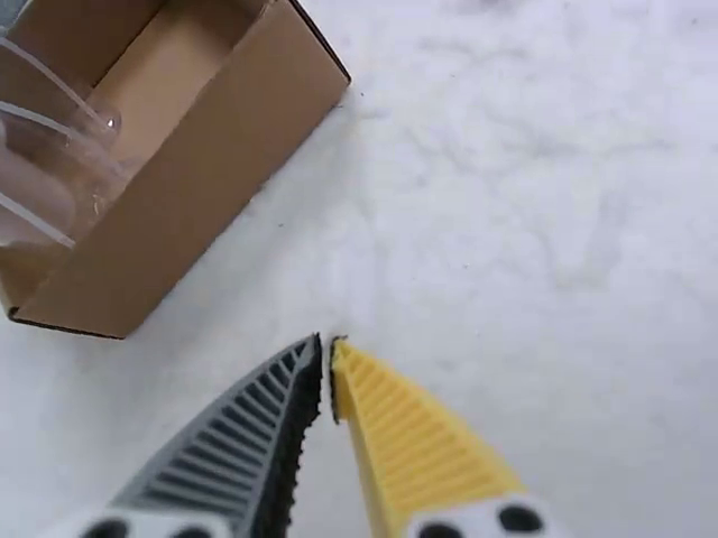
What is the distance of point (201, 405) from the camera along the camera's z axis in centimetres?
20.3

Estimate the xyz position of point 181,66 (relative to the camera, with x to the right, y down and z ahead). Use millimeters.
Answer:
(-99, -114, 285)

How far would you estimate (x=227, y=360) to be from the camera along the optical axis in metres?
0.20

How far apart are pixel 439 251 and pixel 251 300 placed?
82 millimetres

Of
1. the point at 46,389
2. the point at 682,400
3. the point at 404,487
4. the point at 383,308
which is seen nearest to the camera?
the point at 404,487

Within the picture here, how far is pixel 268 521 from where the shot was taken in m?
0.08

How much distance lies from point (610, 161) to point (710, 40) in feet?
0.17

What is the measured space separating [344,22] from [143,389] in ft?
0.64

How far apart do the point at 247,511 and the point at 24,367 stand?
0.25 metres

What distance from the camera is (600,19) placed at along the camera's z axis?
18.2cm

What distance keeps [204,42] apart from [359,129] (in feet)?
0.42

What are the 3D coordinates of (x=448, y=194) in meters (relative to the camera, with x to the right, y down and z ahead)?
(0.033, -0.028, 0.185)

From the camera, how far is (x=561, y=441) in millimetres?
142

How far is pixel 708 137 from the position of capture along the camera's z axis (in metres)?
0.15

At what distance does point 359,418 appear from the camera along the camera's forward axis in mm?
107

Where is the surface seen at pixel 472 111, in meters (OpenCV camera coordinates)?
(0.044, -0.060, 0.193)

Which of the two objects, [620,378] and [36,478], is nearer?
[620,378]

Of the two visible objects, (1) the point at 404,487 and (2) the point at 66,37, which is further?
(2) the point at 66,37

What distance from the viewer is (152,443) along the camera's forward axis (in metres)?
0.21

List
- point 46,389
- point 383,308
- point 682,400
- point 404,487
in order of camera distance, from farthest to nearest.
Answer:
point 46,389 > point 383,308 > point 682,400 > point 404,487

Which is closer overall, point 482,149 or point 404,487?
point 404,487

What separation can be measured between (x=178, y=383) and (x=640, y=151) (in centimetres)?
19.1

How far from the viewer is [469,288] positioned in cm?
17.0
